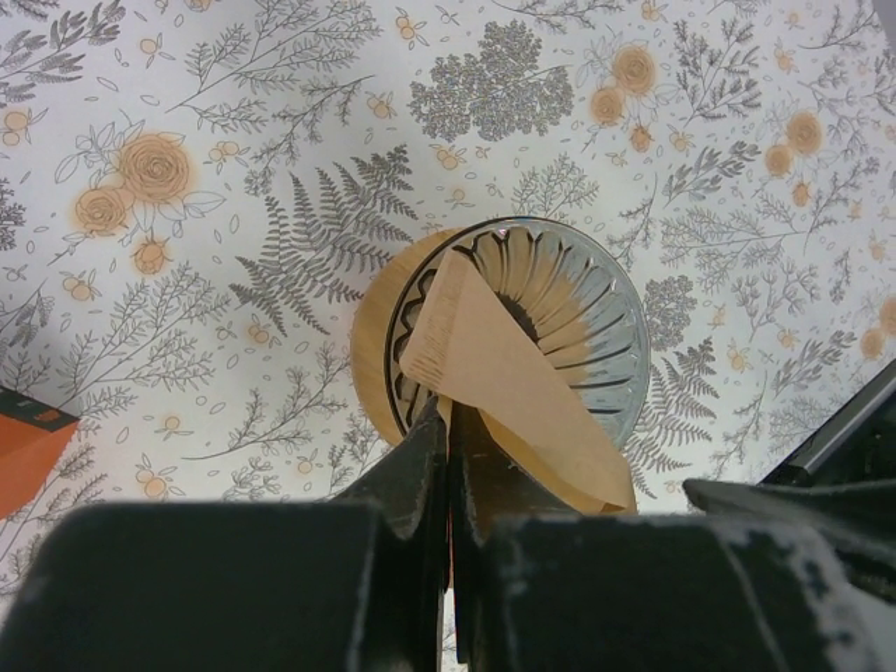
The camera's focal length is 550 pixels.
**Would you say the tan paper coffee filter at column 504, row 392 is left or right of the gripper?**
Right, as far as I can tell.

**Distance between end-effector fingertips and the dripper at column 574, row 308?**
0.107 meters away.

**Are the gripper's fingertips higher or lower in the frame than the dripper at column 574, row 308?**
In the frame, the gripper's fingertips appear lower than the dripper at column 574, row 308.

